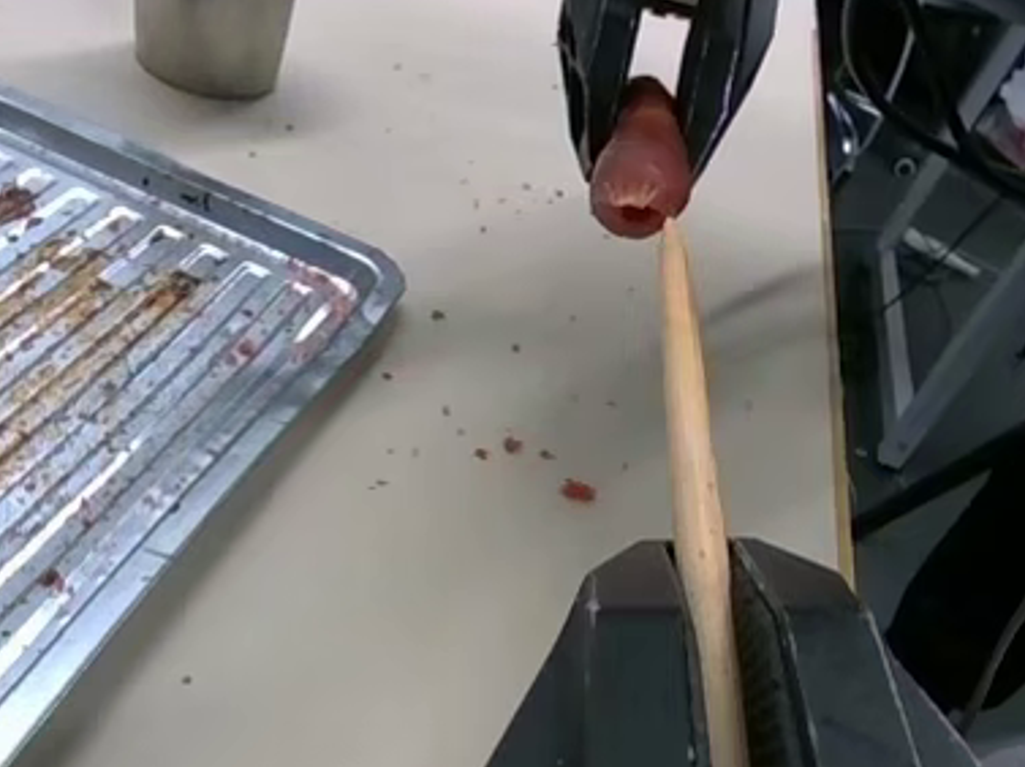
how wide the sausage located at column 643, row 178 is? [cm]
=> Approximately 1.7 cm.
Which is the more distant of the sausage located at column 643, row 178 and the tray located at column 33, row 338?
=> The tray.
